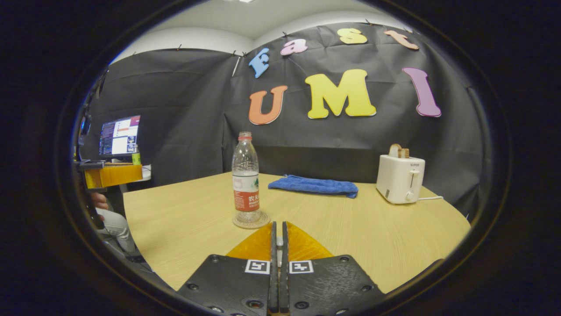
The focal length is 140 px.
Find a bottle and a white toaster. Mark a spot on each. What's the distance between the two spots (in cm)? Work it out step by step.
Bottle: at (244, 159), depth ≈ 27.1 cm
White toaster: at (402, 168), depth ≈ 29.5 cm
Offset across the image ≈ 42.6 cm
Depth offset = 29.5 - 27.1 = 2.4 cm
Total distance = sqrt(offset across the image^2 + depth offset^2) = sqrt(42.6^2 + 2.4^2) = 42.7 cm
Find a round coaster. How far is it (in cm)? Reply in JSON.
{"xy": [261, 222], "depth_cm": 28.6}
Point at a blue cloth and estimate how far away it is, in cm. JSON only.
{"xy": [291, 183], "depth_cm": 56.5}
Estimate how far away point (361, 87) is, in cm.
50.8
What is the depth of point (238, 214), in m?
0.287
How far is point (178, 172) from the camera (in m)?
0.883
